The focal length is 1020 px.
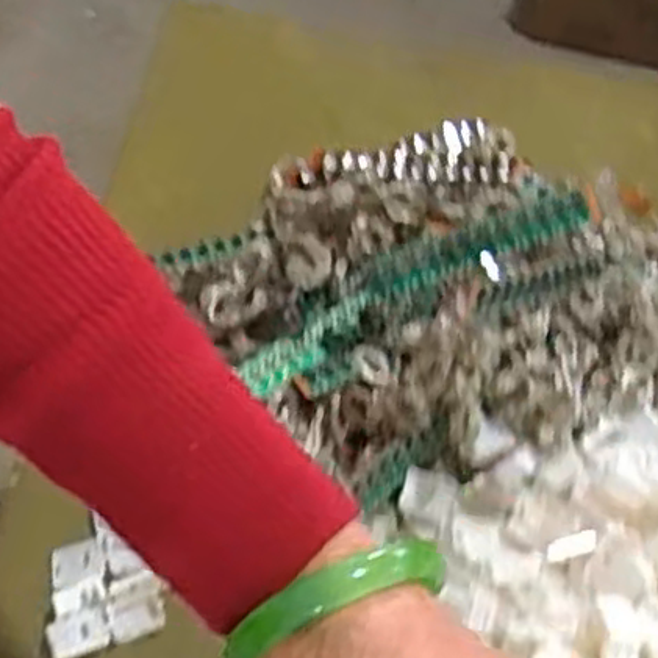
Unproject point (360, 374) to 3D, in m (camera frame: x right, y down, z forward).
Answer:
(0.016, 0.024, 0.524)

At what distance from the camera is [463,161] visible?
592 mm

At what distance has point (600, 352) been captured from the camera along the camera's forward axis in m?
0.569

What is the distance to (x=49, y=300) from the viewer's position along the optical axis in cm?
31.6

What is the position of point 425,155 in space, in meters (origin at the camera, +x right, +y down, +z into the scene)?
(0.056, -0.100, 0.595)

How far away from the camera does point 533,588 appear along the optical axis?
1.532ft

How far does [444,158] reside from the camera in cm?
59.2

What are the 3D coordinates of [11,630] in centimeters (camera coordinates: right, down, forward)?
(-15.7, 15.0, 50.0)

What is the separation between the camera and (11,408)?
331mm

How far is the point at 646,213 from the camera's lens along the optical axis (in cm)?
62.4

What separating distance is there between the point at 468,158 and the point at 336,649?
1.223 ft

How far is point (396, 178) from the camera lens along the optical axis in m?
0.582

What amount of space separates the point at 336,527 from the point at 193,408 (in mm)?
57

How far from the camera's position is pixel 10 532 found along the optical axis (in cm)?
52.9

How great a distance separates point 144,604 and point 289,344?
15.1cm

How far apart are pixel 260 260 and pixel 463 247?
117 millimetres

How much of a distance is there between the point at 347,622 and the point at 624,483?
0.239m

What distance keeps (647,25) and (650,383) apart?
4.114ft
